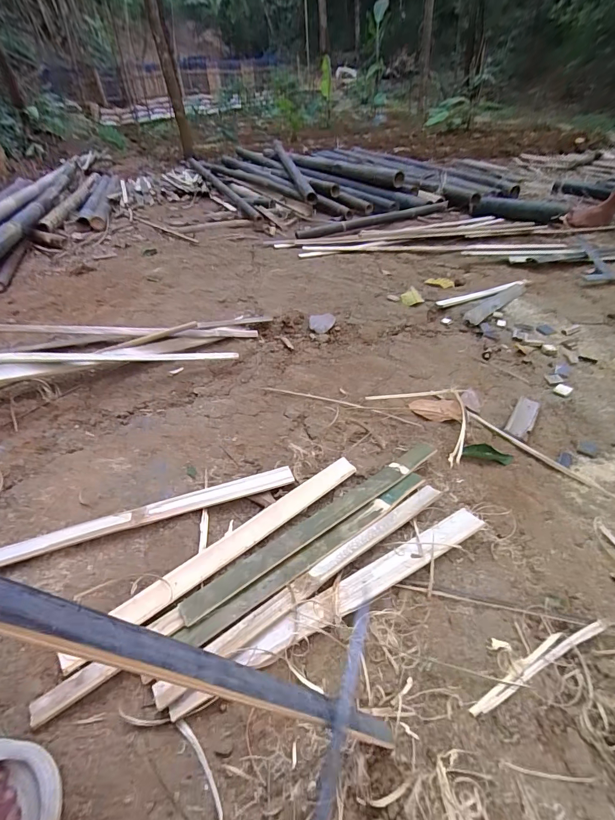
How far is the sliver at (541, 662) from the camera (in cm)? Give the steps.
Edge pixels: (469, 712), (600, 619)
Physical span ≈ 16.1 cm
Apparent span = √((600 - 469)² + (712 - 619)²) = 161 px
Focal length ≈ 390 px
Depth = focal length · physical span / apparent span = 390 · 16.1 / 161 = 39.0 cm
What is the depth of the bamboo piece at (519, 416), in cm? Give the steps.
Edge pixels: (532, 400), (513, 437)
Physical span ≈ 7.3 cm
Apparent span = √((532 - 513)² + (437 - 400)²) = 42 px
Depth = focal length · physical span / apparent span = 390 · 7.3 / 42 = 67.8 cm
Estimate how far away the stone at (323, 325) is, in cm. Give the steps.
Edge pixels: (308, 324), (335, 324)
Physical span ≈ 7.0 cm
Apparent span = 335 - 308 = 27 px
Depth = focal length · physical span / apparent span = 390 · 7.0 / 27 = 101.1 cm
